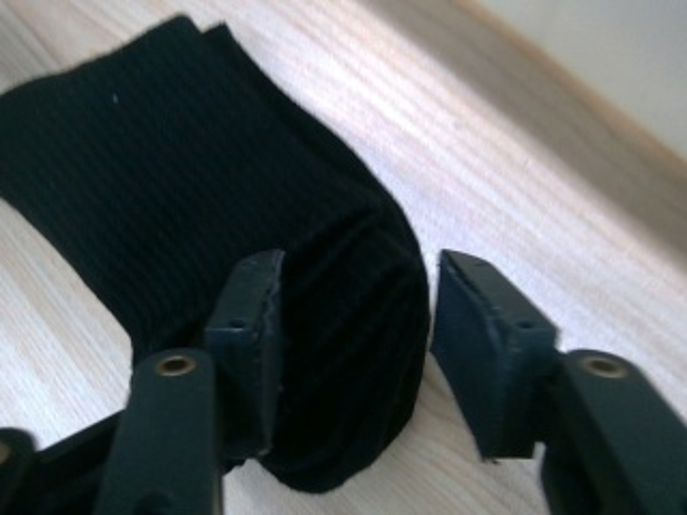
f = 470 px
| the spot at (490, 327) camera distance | 7cm |
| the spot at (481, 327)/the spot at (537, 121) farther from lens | the spot at (537, 121) |
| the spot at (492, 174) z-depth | 14cm |
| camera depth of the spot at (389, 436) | 13cm |
